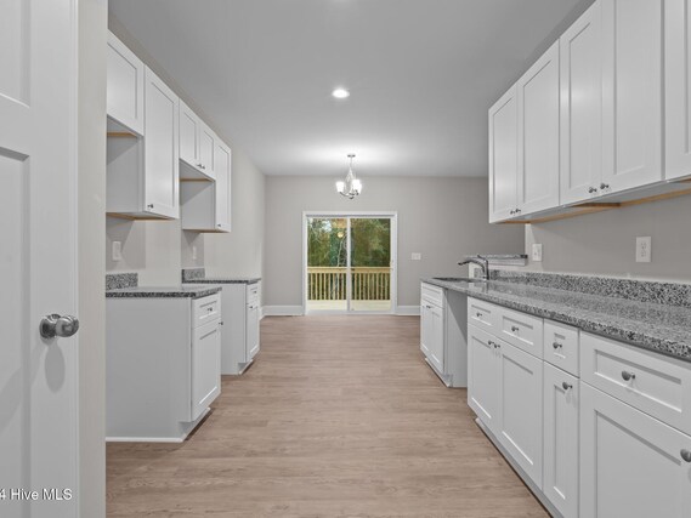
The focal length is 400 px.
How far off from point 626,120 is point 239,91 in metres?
3.17

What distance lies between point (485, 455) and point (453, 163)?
16.9ft

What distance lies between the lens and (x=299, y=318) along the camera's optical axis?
700 centimetres

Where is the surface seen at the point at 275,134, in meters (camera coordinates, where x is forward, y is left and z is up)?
(5.00, 0.87, 1.55)

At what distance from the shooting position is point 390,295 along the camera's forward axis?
7569mm

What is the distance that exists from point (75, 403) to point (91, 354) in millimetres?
245

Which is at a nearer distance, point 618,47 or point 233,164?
point 618,47

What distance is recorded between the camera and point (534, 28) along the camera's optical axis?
271 centimetres

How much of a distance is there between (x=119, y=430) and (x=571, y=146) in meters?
2.93

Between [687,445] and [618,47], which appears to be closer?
[687,445]

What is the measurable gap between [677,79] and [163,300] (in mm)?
2514

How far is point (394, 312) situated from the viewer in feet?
24.5

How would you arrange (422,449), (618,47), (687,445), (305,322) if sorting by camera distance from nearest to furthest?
(687,445) < (618,47) < (422,449) < (305,322)

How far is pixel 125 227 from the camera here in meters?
2.73

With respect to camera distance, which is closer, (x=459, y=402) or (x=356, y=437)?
(x=356, y=437)

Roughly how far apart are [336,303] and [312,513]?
599 cm

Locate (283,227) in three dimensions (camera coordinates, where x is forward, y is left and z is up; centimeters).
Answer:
(750, 115, 59)

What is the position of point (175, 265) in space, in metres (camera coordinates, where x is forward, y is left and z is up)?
(3.58, 1.50, -0.05)

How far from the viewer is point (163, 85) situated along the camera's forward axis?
2577mm

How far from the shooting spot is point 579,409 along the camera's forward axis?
1.35 meters

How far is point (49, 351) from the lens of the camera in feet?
3.27

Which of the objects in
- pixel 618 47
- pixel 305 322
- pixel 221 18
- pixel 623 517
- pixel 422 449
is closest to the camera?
pixel 623 517

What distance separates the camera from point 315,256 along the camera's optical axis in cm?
760
